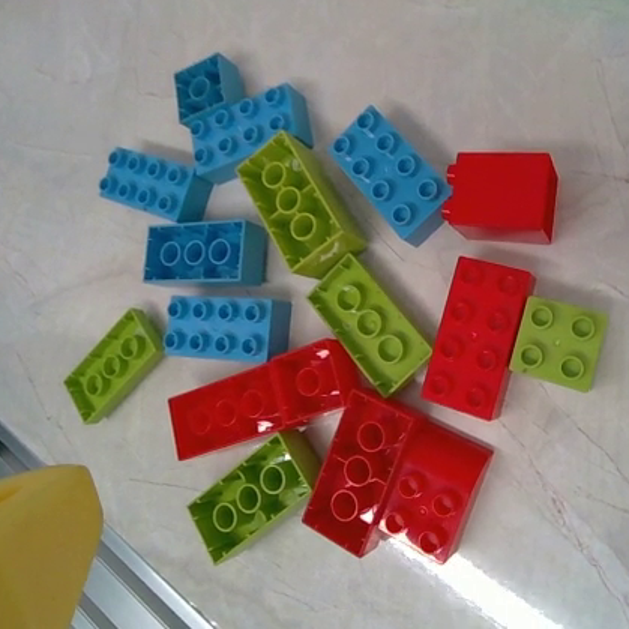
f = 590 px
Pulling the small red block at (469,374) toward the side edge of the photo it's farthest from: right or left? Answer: Left
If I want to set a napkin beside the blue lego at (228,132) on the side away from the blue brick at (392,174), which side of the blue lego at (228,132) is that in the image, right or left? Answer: Left
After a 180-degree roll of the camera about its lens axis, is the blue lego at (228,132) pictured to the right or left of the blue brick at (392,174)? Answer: Right
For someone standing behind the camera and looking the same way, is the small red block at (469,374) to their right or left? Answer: Right
